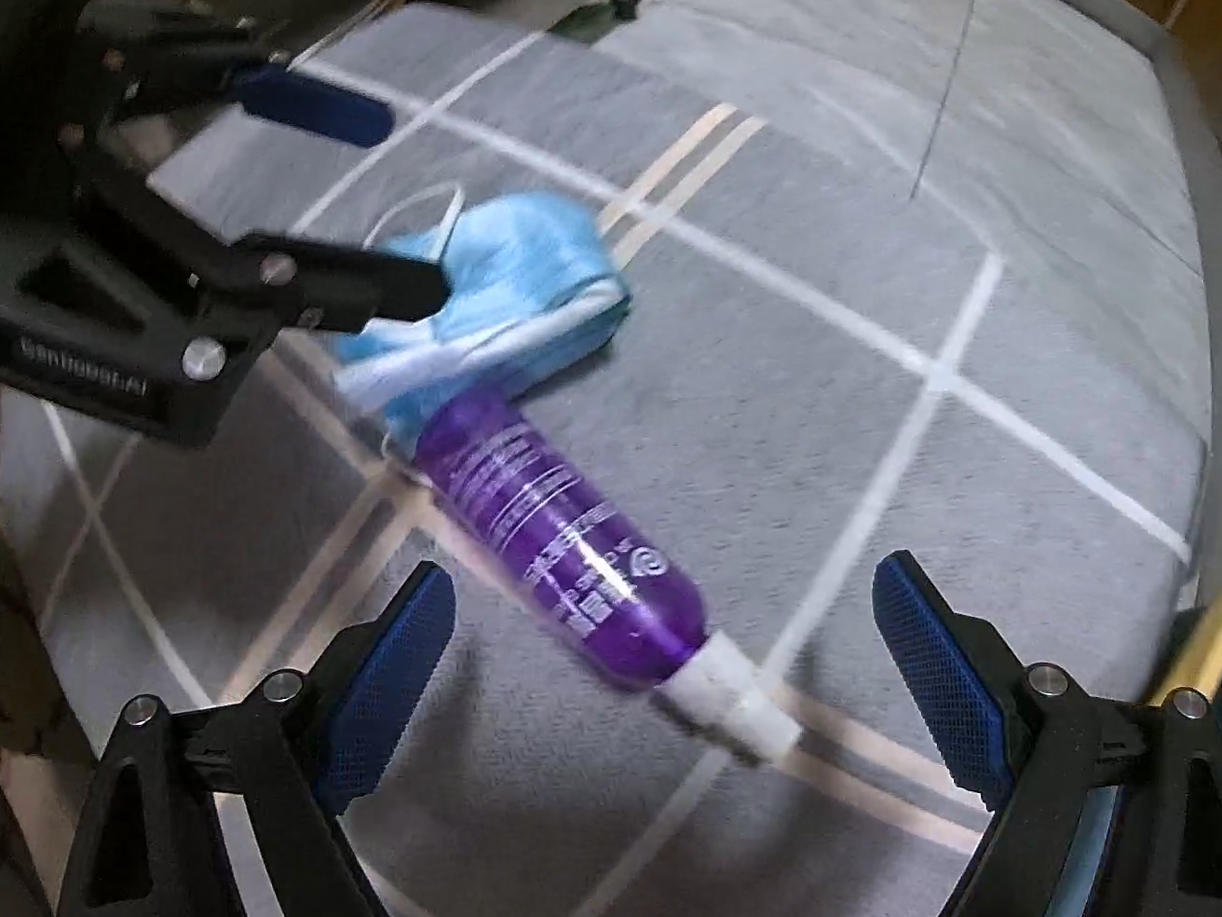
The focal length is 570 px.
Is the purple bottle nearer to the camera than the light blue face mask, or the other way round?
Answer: the purple bottle
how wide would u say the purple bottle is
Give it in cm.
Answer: 3.2 cm
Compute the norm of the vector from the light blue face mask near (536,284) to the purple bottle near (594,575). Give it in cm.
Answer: 8.5 cm
